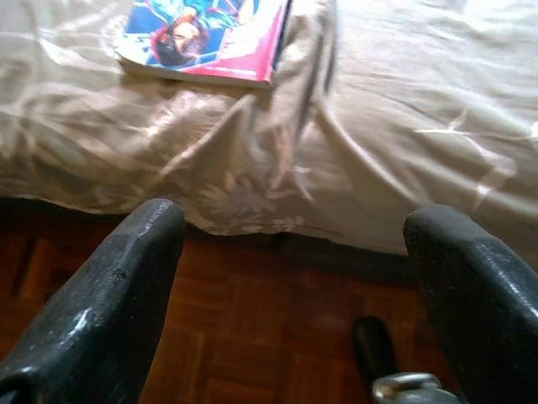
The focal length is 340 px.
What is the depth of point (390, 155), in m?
0.29
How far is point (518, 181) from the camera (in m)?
0.28
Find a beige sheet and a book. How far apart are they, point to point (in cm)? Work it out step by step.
Beige sheet: at (400, 108), depth ≈ 30.0 cm
Book: at (203, 41), depth ≈ 32.3 cm
Gap across the image ≈ 19.3 cm
Depth gap = 32.3 - 30.0 = 2.3 cm
Distance = sqrt(gap across the image^2 + depth gap^2) = sqrt(19.3^2 + 2.3^2) = 19.4 cm
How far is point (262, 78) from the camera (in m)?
0.30
